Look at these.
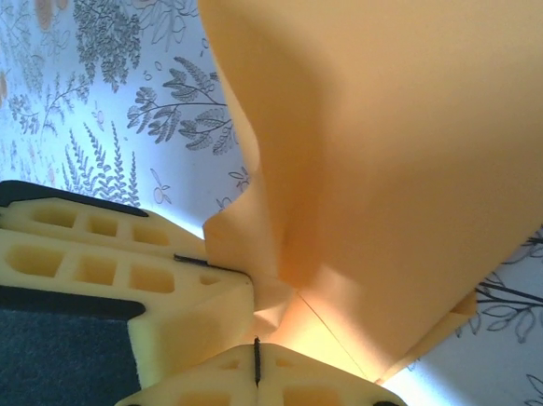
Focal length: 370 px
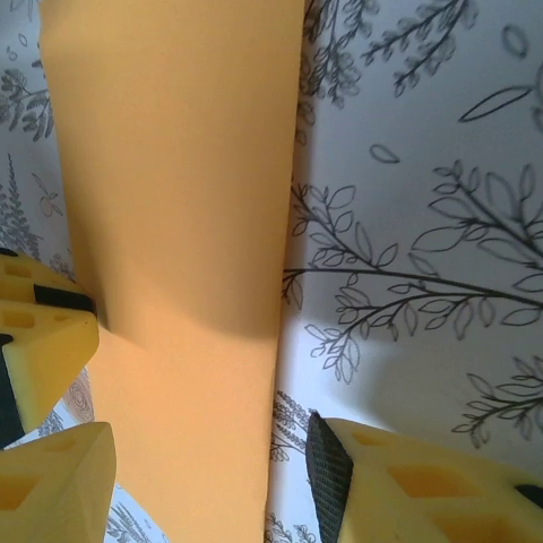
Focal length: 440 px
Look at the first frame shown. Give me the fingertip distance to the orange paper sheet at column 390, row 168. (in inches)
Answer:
2.3 in
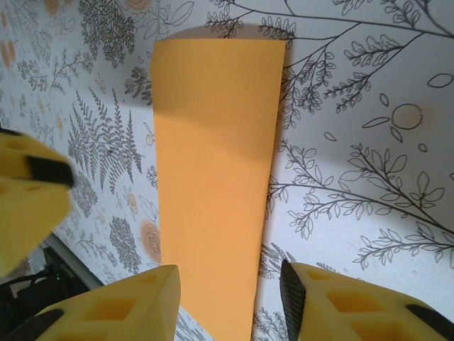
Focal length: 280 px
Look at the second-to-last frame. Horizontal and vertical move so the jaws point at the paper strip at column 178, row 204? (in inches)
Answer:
left: 0.4 in; up: 1.5 in
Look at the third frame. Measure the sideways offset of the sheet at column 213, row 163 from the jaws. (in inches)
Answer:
left: 0.4 in
